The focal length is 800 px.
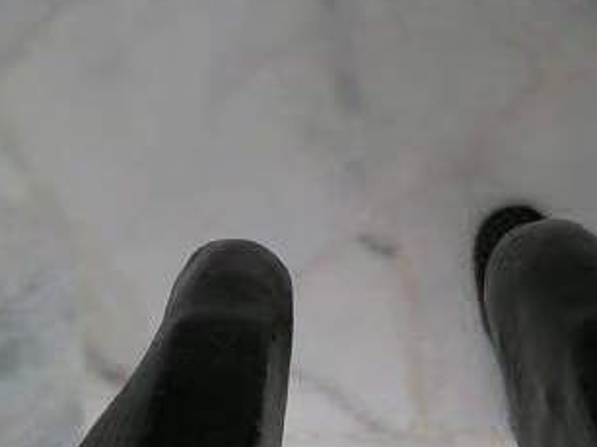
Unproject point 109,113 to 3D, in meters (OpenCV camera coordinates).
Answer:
(-0.156, -0.091, 0.674)

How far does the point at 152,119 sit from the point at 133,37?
0.069 m

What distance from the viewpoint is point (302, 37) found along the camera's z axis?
0.637 metres

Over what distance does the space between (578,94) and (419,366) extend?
0.797 feet

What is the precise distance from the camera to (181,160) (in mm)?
663

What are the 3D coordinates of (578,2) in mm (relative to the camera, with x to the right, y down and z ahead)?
(210, -166, 593)

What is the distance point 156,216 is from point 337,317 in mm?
171

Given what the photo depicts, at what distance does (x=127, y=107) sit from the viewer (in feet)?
2.201

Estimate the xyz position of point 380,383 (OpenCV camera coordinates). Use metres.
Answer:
(0.065, 0.129, 0.637)

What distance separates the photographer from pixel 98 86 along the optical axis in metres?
0.675

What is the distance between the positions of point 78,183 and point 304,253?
0.200 metres

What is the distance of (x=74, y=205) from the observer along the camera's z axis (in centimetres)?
68.3

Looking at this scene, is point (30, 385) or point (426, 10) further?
point (30, 385)

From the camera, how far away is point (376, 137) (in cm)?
63.0

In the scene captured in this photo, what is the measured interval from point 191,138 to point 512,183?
259 mm

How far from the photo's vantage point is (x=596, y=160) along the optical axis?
59.5cm

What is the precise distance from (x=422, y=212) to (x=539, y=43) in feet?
0.511

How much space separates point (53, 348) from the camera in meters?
0.691

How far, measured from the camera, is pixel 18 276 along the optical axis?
69.5 cm
